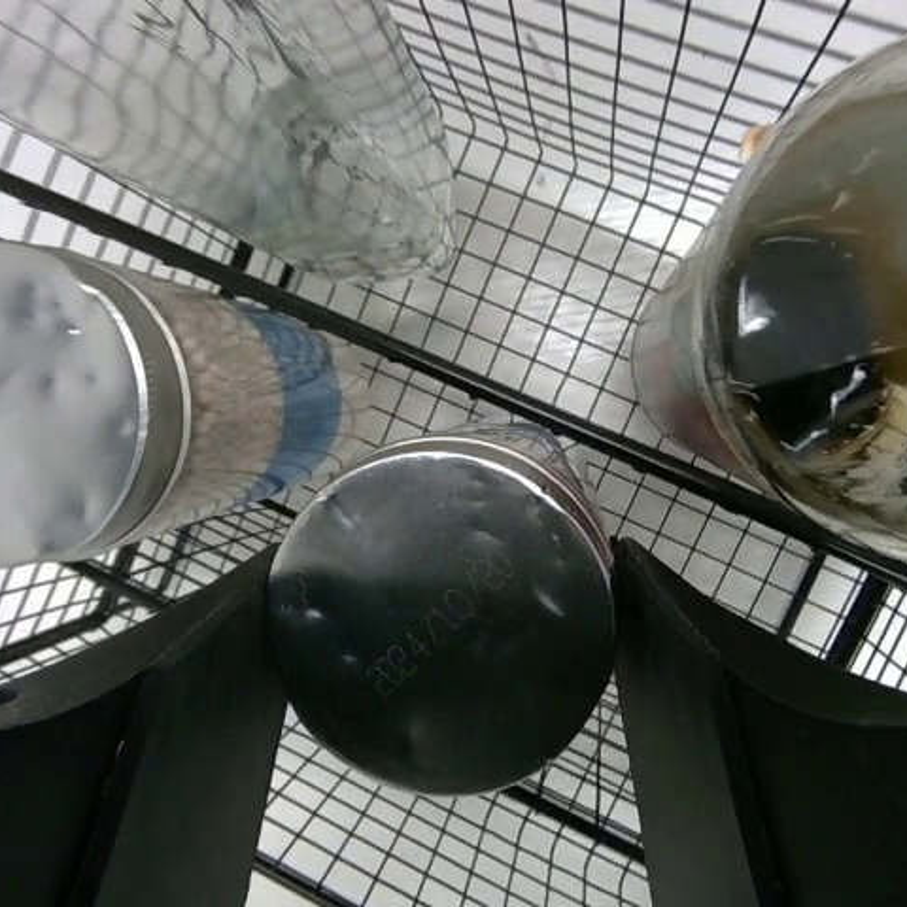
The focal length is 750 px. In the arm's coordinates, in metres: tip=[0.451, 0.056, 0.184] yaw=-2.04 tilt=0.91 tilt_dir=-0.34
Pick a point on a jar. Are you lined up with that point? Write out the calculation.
Jar: pixel (441, 641)
Going straight down, the gripper lands at: (455, 555)
Error right in the image ≈ 0.005 m
Error up in the image ≈ -0.010 m
Image right, in the arm's axes = (cos(yaw), sin(yaw)) = (cos(-2.04), sin(-2.04)) = (-0.452, -0.892)
Image up, in the arm's axes = (-sin(yaw), cos(yaw)) = (0.892, -0.452)
Move = error right × image right + error up × image up = 0.005 × (-0.452, -0.892) + (-0.010) × (0.892, -0.452) = (-0.011, 0.000) m
New position = tip + move = (0.451, 0.056) + (-0.011, 0.000) = (0.440, 0.056) m
Distance to move = √((-0.011)² + 0.000²) = 0.011 m
Lined up (within 0.02 m)? 0.011 < 0.02, so yes
